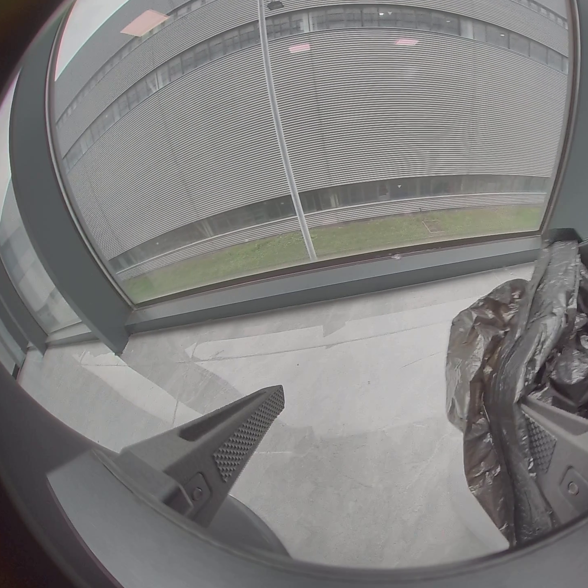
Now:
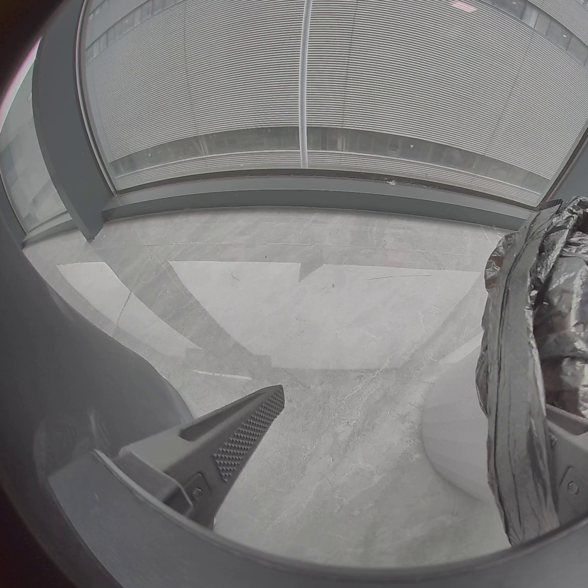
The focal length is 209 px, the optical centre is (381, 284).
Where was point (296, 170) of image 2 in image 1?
[304, 266]
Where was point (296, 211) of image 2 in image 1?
[314, 308]
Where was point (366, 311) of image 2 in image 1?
[406, 401]
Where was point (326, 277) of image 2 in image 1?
[360, 375]
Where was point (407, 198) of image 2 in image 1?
[416, 269]
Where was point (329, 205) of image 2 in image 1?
[343, 295]
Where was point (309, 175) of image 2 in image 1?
[317, 268]
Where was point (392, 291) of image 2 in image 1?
[426, 374]
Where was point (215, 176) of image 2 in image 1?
[228, 284]
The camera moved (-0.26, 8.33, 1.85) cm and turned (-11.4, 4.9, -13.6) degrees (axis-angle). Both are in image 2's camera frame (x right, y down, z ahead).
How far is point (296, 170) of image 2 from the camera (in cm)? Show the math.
Match in image 1: (304, 266)
Lens distortion: too large to triangulate
Depth by eye: about 44.9 cm
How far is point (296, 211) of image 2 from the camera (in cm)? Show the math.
Match in image 1: (314, 308)
Lens distortion: too large to triangulate
Depth by eye: about 43.3 cm
